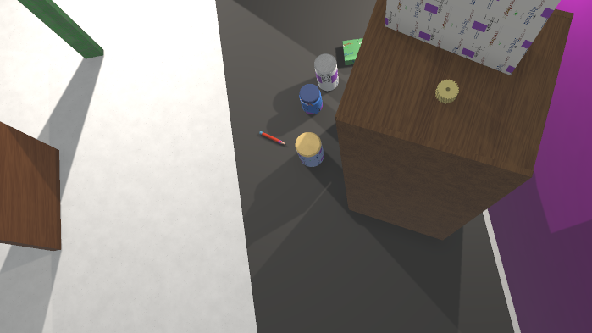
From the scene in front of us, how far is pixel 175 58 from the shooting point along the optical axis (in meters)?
2.384

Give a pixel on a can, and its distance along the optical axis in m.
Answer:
(309, 149), 1.300 m

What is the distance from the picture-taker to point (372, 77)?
0.682 metres

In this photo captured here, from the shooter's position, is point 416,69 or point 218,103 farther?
point 218,103

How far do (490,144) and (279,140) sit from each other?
0.860 m

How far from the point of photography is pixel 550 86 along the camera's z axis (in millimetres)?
642

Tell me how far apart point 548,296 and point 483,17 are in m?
1.250

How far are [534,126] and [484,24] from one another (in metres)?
0.160

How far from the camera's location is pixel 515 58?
61.4cm

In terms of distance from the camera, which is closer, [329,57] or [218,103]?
[329,57]

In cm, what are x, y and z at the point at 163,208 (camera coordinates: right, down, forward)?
(-61.3, 19.7, 217.4)

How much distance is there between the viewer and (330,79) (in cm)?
138.4

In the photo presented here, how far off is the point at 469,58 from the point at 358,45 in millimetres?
821

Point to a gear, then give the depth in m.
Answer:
(446,91), 0.645 m

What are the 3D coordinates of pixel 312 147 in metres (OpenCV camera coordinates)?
(0.048, -0.055, 1.300)

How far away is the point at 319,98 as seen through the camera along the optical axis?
1.374 meters

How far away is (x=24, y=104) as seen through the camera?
243.1cm

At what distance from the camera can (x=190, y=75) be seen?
234.6 centimetres

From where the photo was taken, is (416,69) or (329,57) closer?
(416,69)

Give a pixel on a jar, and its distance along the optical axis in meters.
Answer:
(311, 99), 1.357 meters
